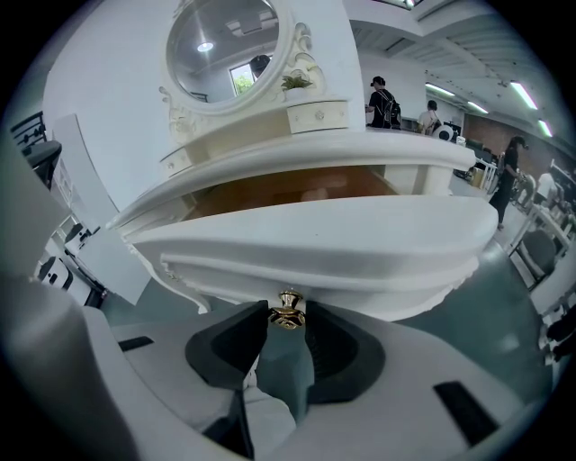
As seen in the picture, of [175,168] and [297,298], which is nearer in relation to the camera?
[297,298]

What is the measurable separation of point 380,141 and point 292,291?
0.160 m

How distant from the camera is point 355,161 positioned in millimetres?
120

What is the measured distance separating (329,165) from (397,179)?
135 millimetres

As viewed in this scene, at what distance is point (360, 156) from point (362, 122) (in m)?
0.478

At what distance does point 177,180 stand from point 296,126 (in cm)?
33.3

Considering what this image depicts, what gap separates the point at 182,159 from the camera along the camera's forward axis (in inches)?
15.40

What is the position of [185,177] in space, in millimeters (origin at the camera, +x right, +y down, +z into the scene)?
(-148, -80, 159)

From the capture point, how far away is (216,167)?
0.483ft

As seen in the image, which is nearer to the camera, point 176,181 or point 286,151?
point 286,151

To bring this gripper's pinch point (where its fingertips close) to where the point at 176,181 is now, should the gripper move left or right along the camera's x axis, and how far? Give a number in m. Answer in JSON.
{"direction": "left", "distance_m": 0.163}

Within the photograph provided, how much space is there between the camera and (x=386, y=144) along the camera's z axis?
0.102 meters

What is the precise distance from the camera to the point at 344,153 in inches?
4.54

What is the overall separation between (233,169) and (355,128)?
15.67 inches

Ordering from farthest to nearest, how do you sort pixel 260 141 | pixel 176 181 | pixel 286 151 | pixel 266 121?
pixel 260 141
pixel 266 121
pixel 176 181
pixel 286 151

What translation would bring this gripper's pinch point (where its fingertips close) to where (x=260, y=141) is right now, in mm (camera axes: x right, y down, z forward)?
(-90, -366, 298)

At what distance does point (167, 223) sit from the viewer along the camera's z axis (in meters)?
0.241

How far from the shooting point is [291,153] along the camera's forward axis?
12.6 centimetres

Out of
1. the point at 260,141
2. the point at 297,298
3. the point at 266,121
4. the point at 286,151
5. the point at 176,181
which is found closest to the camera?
the point at 297,298

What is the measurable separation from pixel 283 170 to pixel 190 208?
0.198 meters

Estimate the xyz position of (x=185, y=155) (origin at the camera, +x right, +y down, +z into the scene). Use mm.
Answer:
(-378, -287, 384)

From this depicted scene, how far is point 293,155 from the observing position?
0.414 ft

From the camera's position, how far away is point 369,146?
4.20 inches

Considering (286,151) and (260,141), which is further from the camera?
(260,141)

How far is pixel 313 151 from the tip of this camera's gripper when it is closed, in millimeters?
138

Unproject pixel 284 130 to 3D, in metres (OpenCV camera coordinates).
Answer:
(-0.013, -0.319, 0.358)
